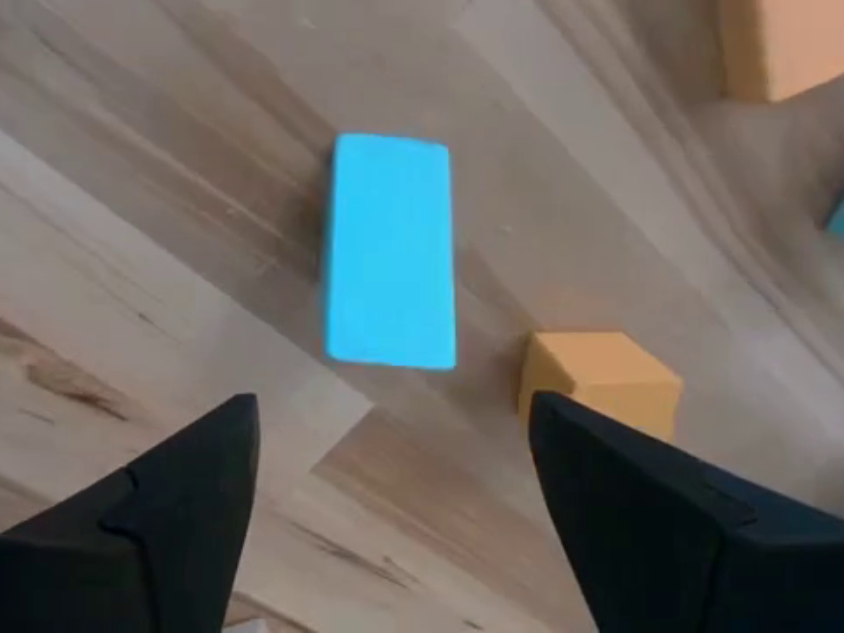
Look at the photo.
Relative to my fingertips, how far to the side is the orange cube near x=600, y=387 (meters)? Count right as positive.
+0.053
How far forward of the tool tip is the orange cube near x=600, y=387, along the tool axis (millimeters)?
32
